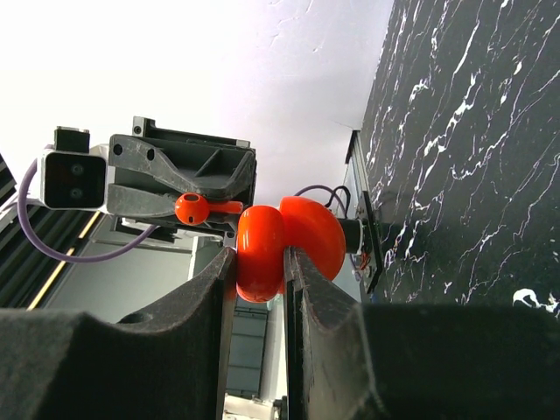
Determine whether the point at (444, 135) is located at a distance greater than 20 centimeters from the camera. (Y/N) Y
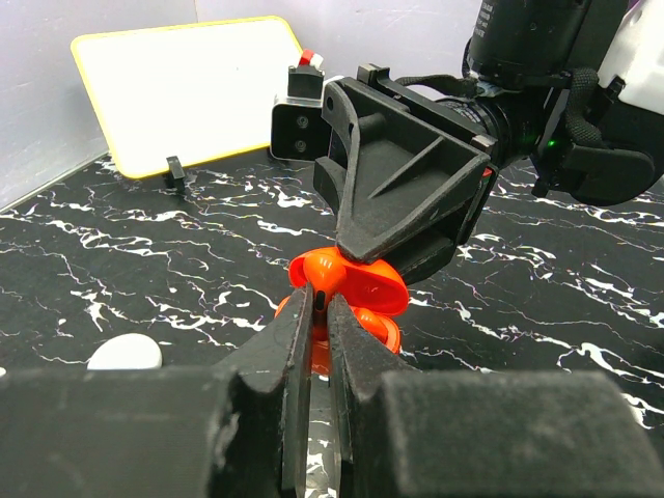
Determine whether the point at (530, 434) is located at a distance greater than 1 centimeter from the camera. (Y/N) Y
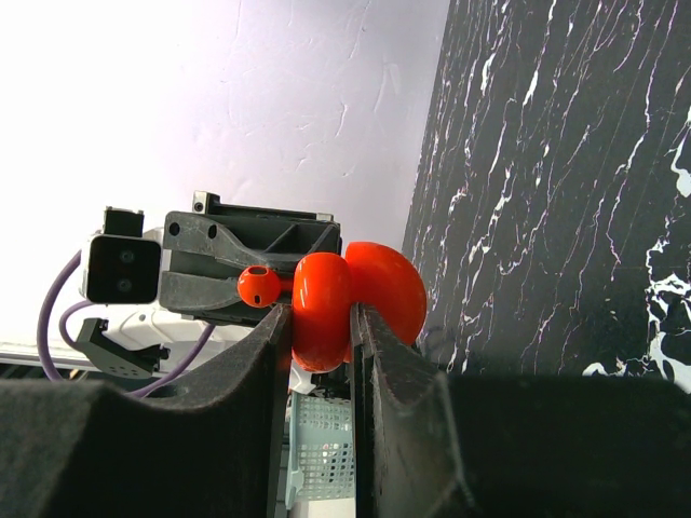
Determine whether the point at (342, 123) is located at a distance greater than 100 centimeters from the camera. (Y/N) N
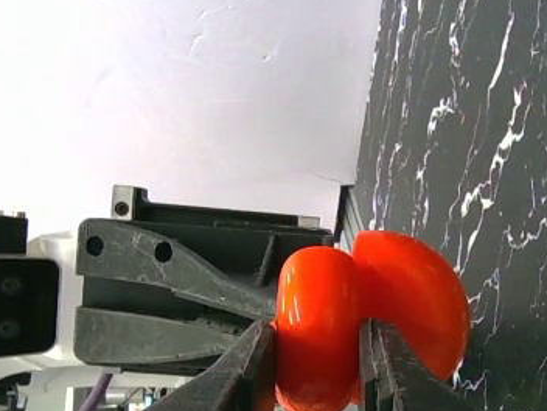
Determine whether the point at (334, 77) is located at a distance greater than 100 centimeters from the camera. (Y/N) N
